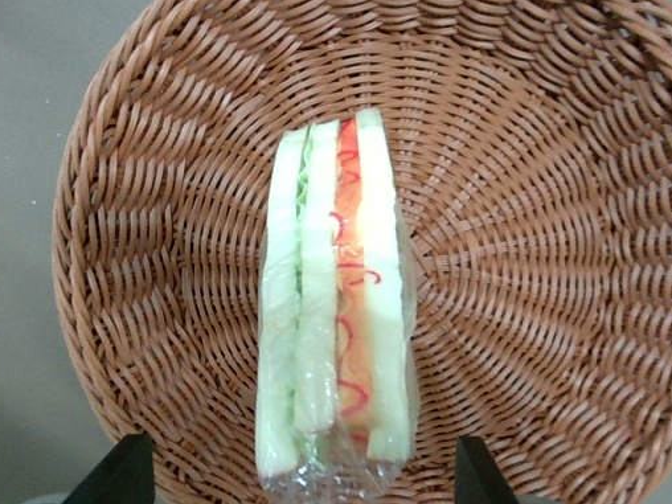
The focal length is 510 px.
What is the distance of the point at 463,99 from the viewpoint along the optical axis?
243 millimetres

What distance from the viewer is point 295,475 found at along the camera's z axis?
0.147 metres

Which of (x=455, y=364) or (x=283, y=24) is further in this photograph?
(x=455, y=364)

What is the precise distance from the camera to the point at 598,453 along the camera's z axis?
22.6cm

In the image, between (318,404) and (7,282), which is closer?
(318,404)

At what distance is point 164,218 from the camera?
0.853ft

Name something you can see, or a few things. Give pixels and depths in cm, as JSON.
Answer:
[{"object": "sandwich", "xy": [336, 314], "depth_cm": 16.8}, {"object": "basket", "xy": [581, 220], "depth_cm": 24.5}]

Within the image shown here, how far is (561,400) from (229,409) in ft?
0.564

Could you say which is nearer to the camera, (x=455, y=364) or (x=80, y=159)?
(x=80, y=159)

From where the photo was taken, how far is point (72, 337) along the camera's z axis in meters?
0.229

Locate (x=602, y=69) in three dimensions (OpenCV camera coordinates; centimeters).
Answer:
(11.2, -7.6, 21.5)

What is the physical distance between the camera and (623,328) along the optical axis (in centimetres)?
23.9

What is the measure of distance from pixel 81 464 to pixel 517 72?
0.317 metres

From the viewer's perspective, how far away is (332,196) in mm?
197

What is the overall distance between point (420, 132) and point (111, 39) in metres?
0.163

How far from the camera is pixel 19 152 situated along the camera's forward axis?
27.6cm

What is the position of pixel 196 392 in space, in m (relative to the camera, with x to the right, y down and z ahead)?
(-0.072, 0.072, 0.261)
